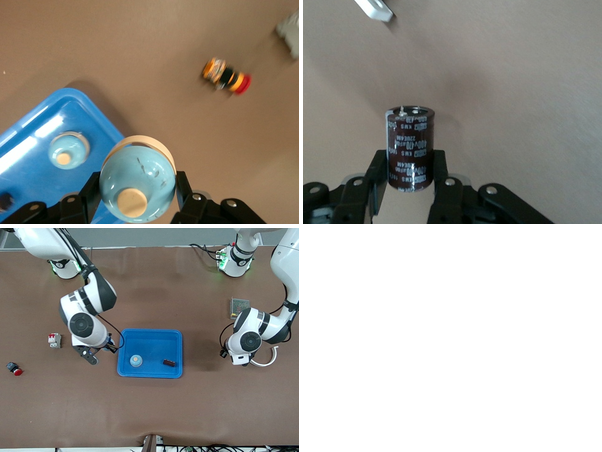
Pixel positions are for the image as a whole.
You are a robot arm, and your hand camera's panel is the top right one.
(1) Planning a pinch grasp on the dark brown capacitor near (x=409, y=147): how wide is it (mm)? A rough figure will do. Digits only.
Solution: 27
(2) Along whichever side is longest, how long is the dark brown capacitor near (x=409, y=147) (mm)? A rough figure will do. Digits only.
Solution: 50
